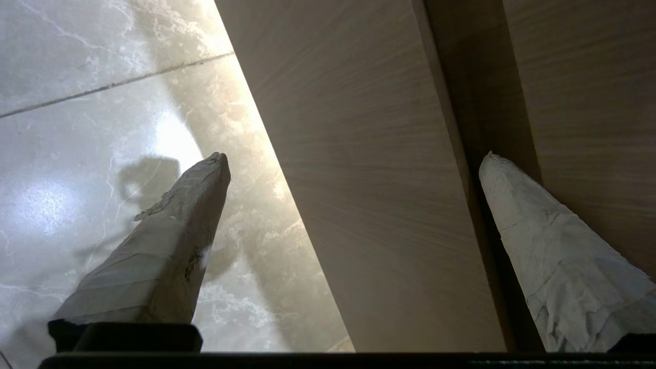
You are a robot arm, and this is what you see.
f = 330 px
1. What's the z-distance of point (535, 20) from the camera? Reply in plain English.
From the lens, point (535, 20) is about 89 mm away.
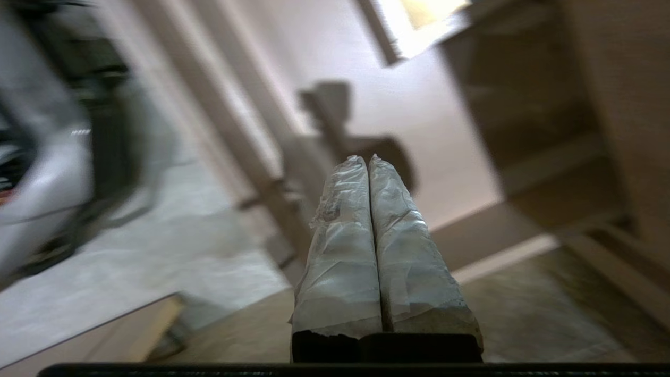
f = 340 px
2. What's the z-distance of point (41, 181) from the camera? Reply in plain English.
From the lens, point (41, 181) is about 567 mm away.
